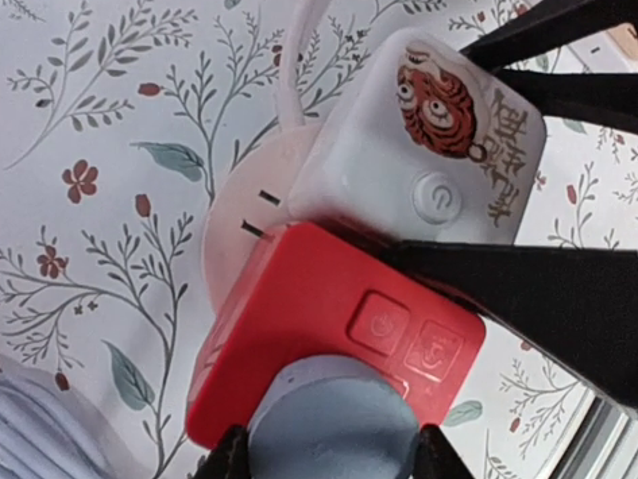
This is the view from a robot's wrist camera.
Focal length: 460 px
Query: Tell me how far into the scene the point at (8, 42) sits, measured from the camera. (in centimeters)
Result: 16.3 cm
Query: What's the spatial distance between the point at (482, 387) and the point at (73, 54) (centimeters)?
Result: 24.7 cm
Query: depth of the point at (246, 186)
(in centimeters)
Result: 16.1 cm
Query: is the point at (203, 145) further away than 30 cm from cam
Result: no
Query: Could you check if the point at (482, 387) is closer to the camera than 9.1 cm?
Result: no
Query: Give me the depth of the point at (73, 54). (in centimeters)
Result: 17.1 cm
